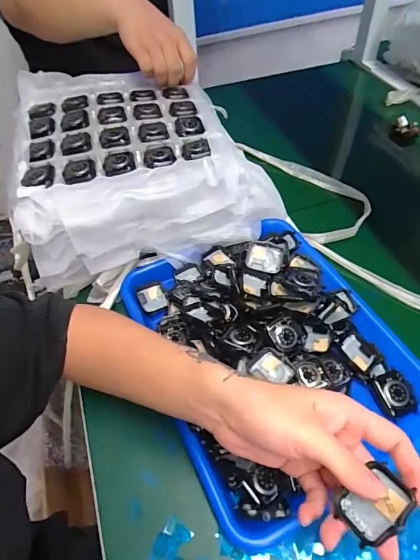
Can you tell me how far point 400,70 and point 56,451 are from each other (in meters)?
1.152

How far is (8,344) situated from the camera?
0.343 meters

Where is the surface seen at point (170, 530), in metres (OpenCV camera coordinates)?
(-0.035, 0.224, 0.351)

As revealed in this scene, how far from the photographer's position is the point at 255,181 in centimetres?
54.8

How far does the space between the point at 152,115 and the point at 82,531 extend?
57.1cm

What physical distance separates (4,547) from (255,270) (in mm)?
350

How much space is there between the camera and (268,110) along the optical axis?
100.7 centimetres

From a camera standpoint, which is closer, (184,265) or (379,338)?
(379,338)

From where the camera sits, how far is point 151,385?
13.23 inches

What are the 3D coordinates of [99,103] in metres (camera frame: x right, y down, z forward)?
(-0.159, -0.255, 0.566)

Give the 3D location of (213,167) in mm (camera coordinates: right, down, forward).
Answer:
(4, -136, 474)

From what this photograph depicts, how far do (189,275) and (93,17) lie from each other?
0.468m

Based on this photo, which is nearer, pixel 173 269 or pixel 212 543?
pixel 212 543

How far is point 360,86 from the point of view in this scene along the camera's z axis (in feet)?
3.164

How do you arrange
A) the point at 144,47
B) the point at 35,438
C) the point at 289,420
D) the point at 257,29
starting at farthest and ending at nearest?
1. the point at 257,29
2. the point at 35,438
3. the point at 144,47
4. the point at 289,420

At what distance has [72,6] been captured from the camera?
2.098 ft

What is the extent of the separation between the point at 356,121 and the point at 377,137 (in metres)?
0.069

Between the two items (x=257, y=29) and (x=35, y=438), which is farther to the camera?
(x=257, y=29)

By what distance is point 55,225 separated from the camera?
0.436 m

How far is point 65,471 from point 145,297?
22.88 inches

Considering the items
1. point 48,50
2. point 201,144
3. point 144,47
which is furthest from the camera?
point 48,50

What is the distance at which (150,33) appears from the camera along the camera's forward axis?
599 mm

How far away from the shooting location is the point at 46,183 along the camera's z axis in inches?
18.07
